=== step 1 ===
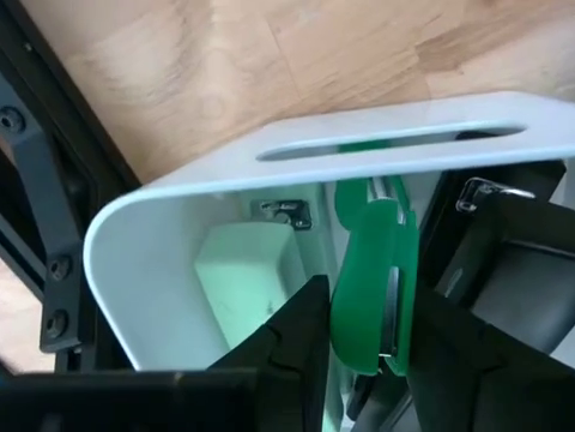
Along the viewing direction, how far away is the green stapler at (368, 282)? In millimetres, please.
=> 86 mm
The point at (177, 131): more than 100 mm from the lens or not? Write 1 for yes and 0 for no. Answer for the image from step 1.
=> 1
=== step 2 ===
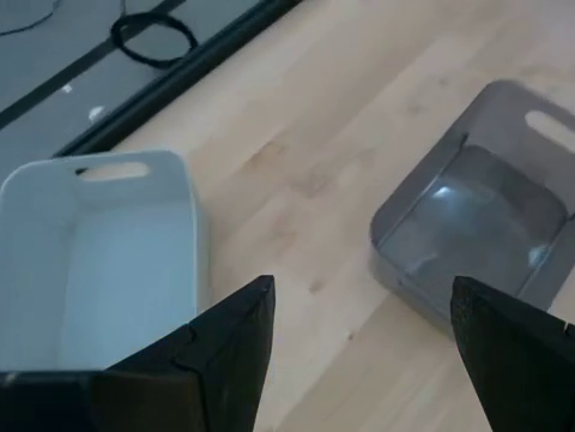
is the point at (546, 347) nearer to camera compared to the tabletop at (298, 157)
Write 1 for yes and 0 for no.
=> 1
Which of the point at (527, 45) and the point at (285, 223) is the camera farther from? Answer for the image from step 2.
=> the point at (527, 45)
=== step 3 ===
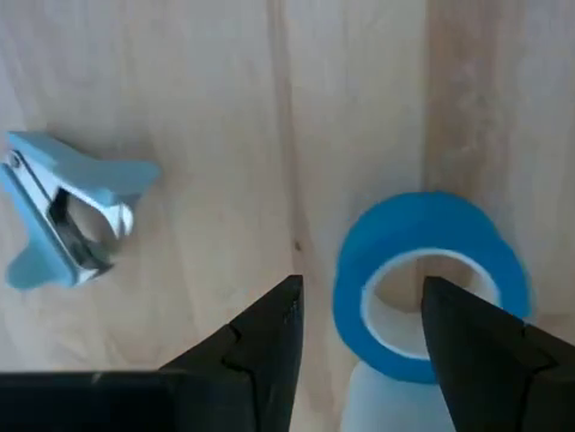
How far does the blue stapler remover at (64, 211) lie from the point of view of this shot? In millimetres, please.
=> 145 mm
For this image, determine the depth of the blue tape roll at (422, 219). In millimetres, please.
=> 118 mm
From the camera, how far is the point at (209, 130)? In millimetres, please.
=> 140 mm
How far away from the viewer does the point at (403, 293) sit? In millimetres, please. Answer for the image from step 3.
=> 152 mm
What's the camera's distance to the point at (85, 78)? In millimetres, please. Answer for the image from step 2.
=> 1586 mm
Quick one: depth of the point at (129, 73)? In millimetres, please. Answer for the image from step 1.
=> 168 mm
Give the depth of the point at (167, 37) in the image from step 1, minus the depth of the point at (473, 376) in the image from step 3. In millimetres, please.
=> 84 mm
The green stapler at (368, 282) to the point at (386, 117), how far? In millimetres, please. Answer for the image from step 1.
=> 62 mm
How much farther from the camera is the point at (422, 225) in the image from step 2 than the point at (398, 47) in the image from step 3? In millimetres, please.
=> 233 mm
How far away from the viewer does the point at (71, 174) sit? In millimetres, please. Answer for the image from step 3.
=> 137 mm
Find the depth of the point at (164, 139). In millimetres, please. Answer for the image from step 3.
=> 144 mm
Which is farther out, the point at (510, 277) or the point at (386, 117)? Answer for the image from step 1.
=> the point at (386, 117)
